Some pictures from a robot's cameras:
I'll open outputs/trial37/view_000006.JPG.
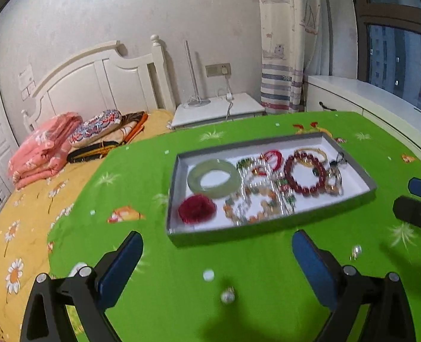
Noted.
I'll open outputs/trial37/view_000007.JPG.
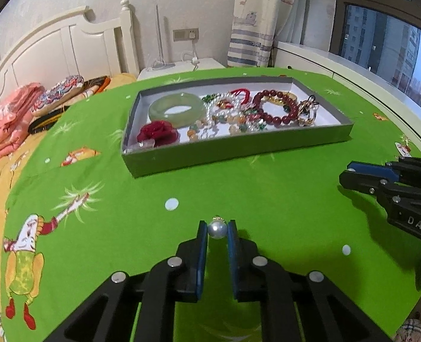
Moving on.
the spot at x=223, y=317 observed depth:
93 millimetres
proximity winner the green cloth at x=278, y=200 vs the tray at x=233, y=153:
the green cloth
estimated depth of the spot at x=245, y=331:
85 millimetres
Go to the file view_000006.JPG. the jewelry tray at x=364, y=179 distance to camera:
207 millimetres
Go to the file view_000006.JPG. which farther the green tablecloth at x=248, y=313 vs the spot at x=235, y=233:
the spot at x=235, y=233
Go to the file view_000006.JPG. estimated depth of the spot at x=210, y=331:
124 millimetres
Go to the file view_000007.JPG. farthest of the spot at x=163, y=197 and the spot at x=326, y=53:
the spot at x=326, y=53
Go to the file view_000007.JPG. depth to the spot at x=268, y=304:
52 millimetres
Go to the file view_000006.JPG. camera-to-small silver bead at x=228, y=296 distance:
145 millimetres
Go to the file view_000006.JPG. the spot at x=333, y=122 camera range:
404 millimetres
